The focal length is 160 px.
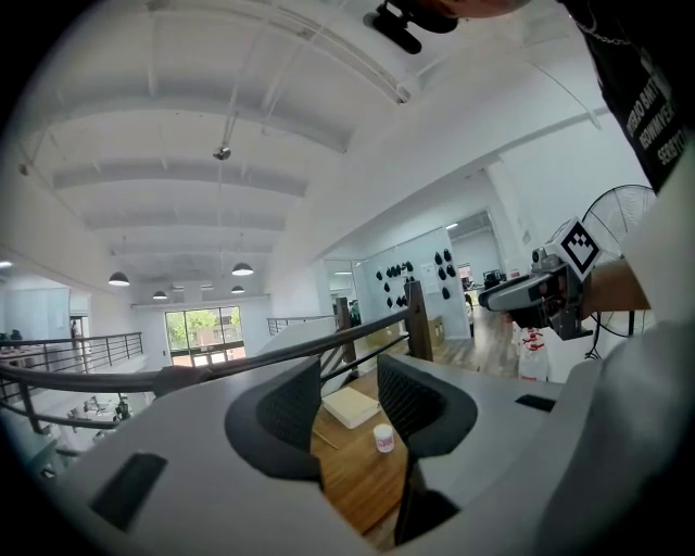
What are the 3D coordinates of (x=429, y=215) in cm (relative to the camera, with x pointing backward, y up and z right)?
(-322.8, 133.3, 175.6)

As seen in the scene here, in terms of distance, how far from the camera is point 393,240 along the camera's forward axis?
3968 millimetres

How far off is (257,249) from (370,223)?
421.5 cm

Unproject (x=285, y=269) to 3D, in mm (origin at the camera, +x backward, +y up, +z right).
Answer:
(-4358, 196, -1746)

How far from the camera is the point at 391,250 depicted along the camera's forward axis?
4.042 meters

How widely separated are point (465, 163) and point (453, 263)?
2.257 metres

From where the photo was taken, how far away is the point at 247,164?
222.3cm

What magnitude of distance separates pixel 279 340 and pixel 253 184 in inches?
110.13

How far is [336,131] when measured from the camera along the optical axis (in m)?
2.005

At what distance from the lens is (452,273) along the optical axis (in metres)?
2.954

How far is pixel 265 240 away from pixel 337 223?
322.7cm

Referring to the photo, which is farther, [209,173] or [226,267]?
[226,267]

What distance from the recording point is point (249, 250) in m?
4.708

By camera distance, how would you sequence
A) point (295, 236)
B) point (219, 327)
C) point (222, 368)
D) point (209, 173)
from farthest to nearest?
point (219, 327)
point (295, 236)
point (209, 173)
point (222, 368)

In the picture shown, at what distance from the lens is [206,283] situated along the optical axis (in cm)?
448.1

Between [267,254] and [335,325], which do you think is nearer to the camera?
[335,325]

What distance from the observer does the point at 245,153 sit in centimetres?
200.1

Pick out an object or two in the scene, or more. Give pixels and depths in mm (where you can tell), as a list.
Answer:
- container (382,438)
- dark railing (327,342): 901 mm
